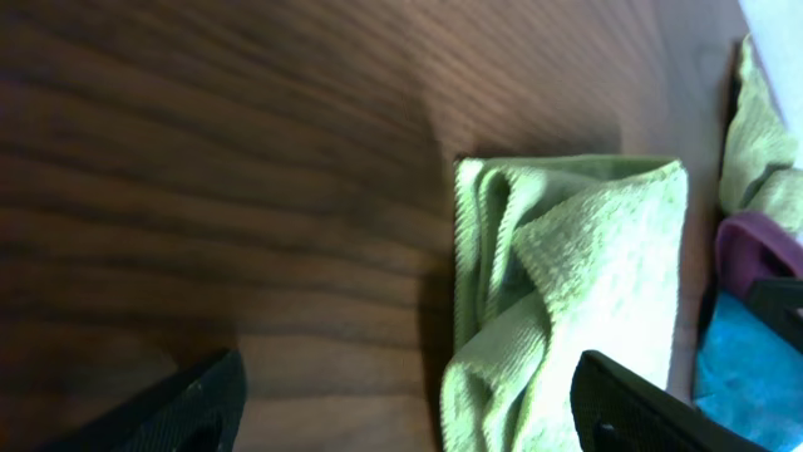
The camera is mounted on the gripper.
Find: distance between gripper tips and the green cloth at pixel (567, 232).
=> Approximately 0.074 m.
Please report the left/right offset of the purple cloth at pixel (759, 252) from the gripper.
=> 0.332 m to the right.
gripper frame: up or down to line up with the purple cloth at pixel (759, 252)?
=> Down.
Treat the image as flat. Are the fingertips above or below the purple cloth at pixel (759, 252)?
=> Below.
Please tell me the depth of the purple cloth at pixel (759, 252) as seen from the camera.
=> Approximately 0.377 m.
